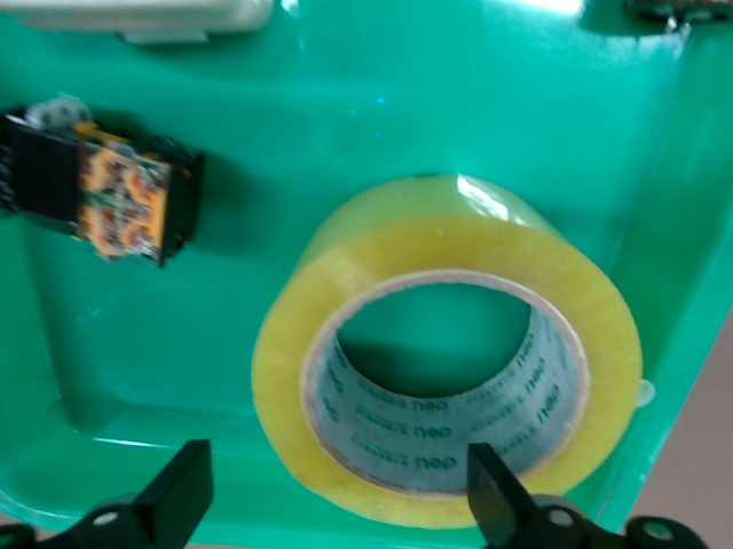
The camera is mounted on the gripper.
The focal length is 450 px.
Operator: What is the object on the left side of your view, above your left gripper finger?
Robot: It looks like a small black electronic or mechanical part with an orange, circuit-like face.
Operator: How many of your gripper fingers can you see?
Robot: Two fingers.
Operator: Estimate the distance from the camera to the tape at 447,371. Use cm. Just the number.
Robot: 18
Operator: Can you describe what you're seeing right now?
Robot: I see a roll of clear yellowish tape in a green plastic tray, with a small black and orange part to the left, other objects partly visible along the top edge, and my black gripper fingers at the bottom.
Operator: Tell me the distance between the camera and the point at 53,236. Use cm. Just the number.
Robot: 16
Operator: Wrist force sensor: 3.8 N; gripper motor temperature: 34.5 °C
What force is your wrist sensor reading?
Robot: My wrist force sensor reads 3.8 N.
